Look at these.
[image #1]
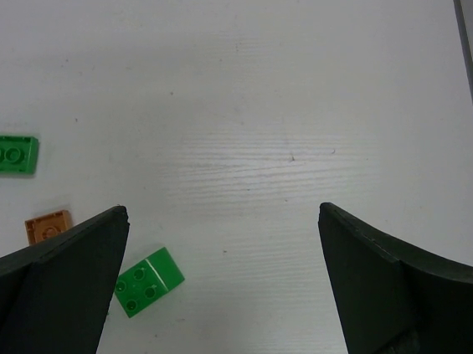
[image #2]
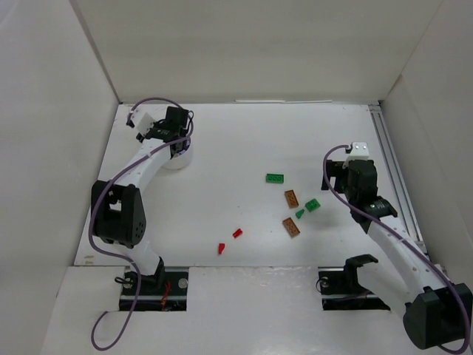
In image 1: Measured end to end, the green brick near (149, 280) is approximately 5 cm.
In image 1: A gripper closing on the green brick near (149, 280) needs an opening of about 3 cm.
